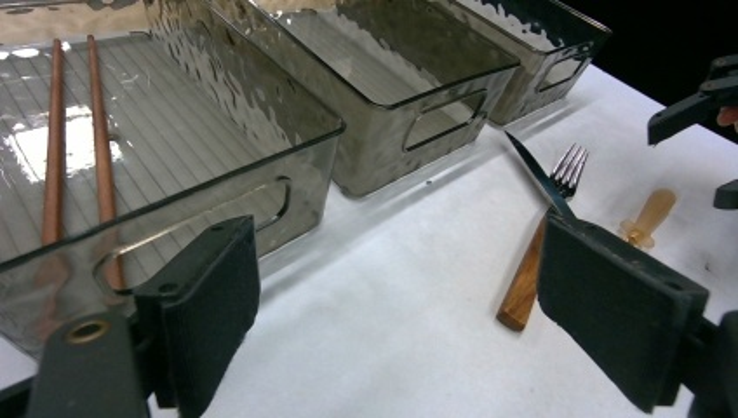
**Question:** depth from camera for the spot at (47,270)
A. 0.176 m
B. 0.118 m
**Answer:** B

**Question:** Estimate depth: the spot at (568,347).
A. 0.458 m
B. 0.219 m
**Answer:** B

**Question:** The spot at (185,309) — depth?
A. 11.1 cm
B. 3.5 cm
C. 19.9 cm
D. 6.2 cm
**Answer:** D

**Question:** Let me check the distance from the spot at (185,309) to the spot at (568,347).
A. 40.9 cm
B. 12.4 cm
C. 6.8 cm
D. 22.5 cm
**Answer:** D

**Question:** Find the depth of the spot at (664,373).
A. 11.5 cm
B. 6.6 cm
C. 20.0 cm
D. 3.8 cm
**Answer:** B

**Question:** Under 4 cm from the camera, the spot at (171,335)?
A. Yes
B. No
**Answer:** B

